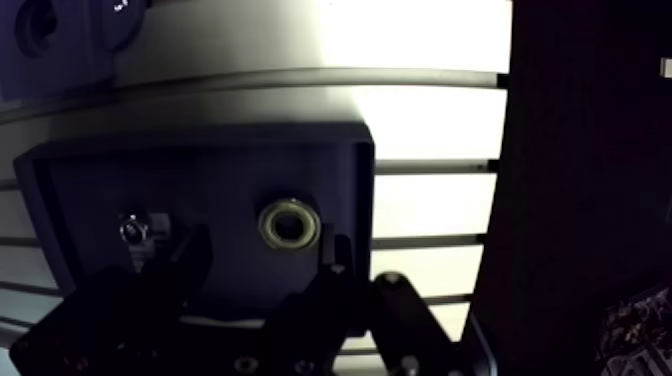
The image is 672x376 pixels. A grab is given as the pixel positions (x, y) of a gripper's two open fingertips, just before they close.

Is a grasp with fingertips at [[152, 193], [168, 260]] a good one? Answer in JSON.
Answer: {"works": false, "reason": "slips"}

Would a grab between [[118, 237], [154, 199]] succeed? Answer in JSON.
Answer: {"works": true}

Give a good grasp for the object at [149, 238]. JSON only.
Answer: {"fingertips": [[120, 241], [164, 207]]}

